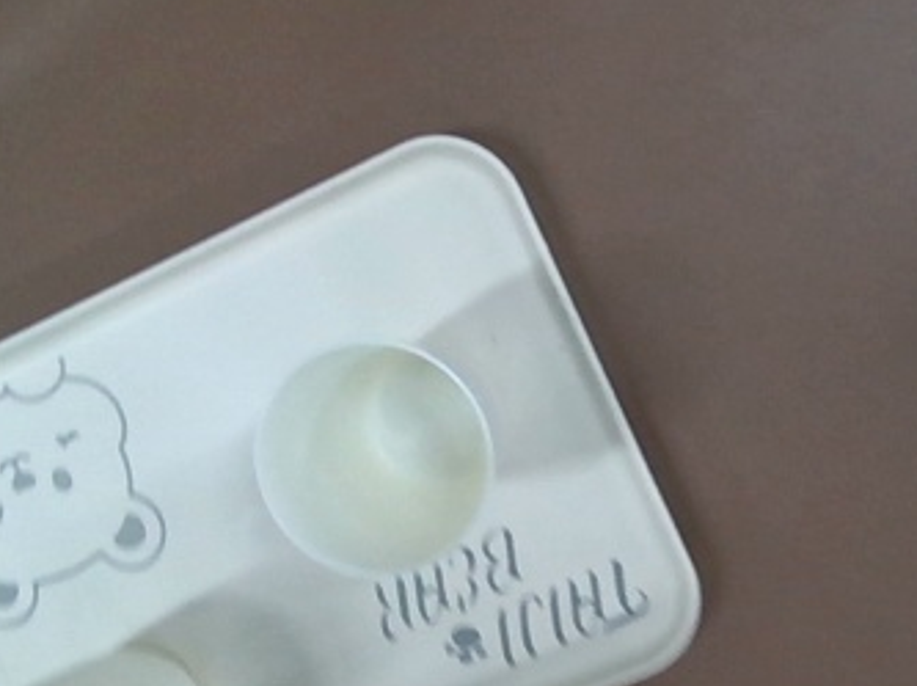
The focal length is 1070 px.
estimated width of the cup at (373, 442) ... 9.6 cm
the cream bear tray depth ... 43.2 cm
